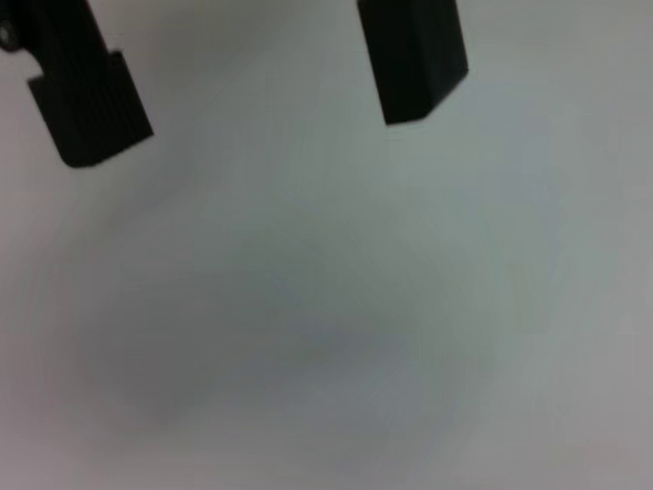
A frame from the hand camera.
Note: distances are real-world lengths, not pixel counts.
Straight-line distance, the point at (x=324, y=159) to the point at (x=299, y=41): 3.9 centimetres.
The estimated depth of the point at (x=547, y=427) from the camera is 19.0 centimetres.
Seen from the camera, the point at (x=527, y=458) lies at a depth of 19.0 centimetres.
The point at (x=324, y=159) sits 20.8 centimetres from the camera.
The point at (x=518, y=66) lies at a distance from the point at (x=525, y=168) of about 3.1 centimetres.
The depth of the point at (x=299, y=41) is 21.3 centimetres.
